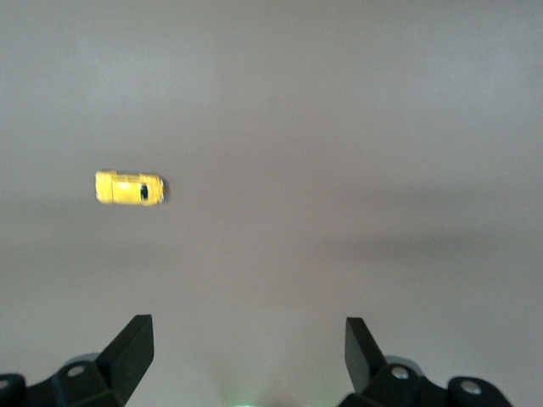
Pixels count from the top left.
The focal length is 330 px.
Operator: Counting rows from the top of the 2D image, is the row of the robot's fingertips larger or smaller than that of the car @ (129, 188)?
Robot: larger
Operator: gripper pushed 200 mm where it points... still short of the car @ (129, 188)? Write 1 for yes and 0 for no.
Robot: 1
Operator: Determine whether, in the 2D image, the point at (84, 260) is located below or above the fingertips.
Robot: above
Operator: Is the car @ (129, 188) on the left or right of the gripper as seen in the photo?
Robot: left
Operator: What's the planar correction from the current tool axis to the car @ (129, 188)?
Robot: 205 mm to the left, 45 mm up
